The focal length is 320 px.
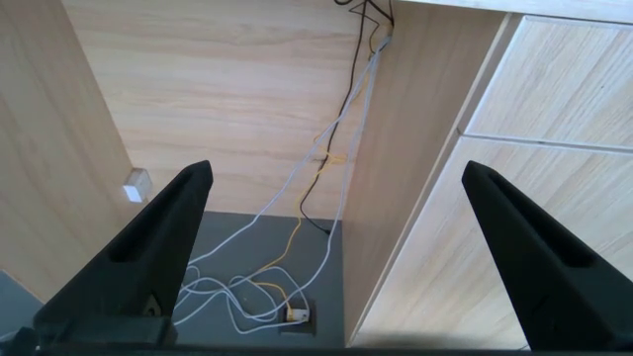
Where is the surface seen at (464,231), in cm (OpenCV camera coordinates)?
(22.5, 6.5, 50.3)

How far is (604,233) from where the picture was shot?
490 millimetres

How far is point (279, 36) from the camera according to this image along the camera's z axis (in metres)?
0.811

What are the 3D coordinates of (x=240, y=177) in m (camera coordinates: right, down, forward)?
(-0.261, -0.038, 1.168)

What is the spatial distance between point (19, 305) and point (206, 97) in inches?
26.96

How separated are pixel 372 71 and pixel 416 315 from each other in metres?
0.595

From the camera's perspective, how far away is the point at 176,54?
2.815ft

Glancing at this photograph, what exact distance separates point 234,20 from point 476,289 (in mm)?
791

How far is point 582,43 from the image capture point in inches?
11.49

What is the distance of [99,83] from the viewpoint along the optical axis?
3.046 feet

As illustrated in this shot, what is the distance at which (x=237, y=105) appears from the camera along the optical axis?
37.78 inches

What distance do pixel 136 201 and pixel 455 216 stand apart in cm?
104.3

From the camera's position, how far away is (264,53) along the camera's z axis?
2.771ft

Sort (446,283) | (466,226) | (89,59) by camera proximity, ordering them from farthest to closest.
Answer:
(89,59)
(446,283)
(466,226)

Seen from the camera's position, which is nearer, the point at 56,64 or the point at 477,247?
the point at 477,247

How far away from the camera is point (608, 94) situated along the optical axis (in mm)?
327

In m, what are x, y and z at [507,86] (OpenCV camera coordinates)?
(0.188, -0.100, 0.325)

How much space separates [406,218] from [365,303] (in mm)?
333

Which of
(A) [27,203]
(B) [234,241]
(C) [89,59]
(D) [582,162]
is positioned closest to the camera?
(D) [582,162]

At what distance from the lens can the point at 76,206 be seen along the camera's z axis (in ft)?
2.905

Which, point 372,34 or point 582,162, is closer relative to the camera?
point 582,162

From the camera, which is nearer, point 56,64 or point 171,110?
point 56,64

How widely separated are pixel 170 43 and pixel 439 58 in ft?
2.243
